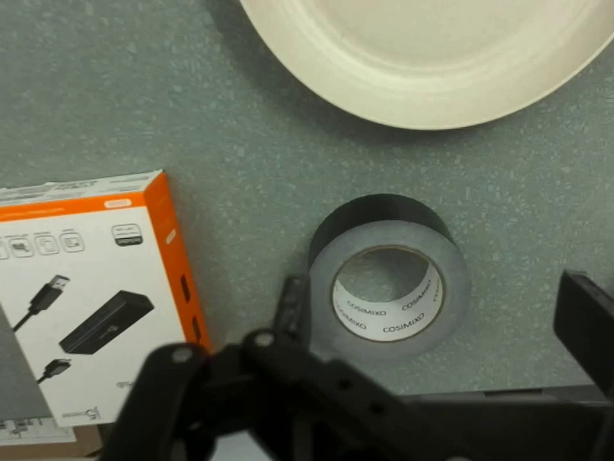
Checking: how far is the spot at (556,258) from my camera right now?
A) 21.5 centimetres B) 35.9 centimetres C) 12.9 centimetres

B

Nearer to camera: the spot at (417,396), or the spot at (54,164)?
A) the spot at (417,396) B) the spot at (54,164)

B

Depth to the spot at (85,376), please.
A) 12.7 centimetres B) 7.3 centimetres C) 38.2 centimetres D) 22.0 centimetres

C

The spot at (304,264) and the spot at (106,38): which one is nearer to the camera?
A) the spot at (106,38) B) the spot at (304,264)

A

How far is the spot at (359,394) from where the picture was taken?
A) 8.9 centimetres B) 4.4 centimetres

A

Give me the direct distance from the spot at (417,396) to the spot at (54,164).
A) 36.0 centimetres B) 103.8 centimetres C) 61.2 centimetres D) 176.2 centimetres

A

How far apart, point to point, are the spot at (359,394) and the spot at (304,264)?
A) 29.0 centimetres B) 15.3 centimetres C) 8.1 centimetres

A

